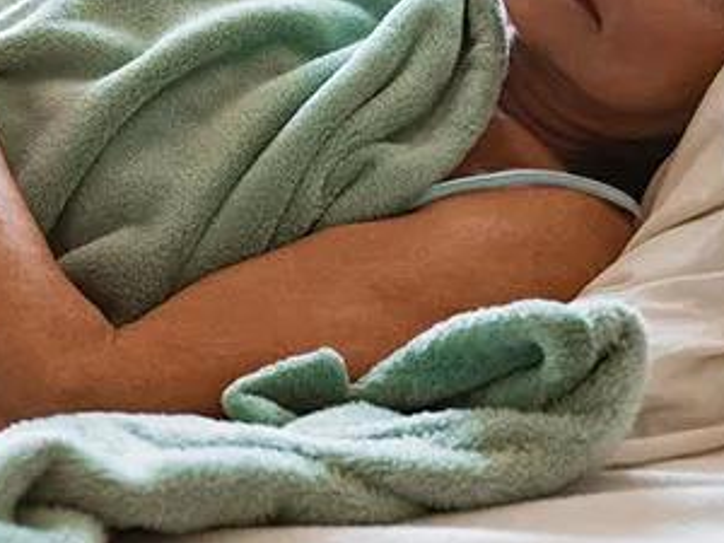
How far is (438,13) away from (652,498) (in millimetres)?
407

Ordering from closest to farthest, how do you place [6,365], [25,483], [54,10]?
1. [25,483]
2. [6,365]
3. [54,10]

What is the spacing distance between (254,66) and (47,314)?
0.26 metres

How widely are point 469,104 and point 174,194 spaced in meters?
0.21

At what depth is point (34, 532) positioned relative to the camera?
0.92 metres

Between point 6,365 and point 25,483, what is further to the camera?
point 6,365

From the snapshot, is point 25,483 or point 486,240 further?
point 486,240

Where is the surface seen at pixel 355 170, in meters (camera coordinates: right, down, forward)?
(0.00, -0.06, 1.24)

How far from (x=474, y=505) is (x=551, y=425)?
0.06m

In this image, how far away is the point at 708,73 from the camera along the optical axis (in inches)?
53.7

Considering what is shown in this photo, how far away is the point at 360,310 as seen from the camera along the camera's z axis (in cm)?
118

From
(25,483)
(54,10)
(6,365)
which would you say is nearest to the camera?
(25,483)

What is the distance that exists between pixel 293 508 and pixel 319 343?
183 millimetres

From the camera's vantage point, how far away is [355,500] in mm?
1010

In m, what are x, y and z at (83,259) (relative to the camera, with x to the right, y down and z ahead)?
(-0.17, -0.01, 1.21)

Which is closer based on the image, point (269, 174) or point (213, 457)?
point (213, 457)

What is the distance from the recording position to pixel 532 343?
105 cm

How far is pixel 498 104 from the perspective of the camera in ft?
4.64

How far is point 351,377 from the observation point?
1170 millimetres

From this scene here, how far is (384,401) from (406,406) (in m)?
0.01

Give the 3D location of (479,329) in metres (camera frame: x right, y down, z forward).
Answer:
(0.06, 0.03, 1.05)

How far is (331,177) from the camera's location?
4.07 feet

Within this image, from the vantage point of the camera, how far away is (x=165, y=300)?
1.22 m
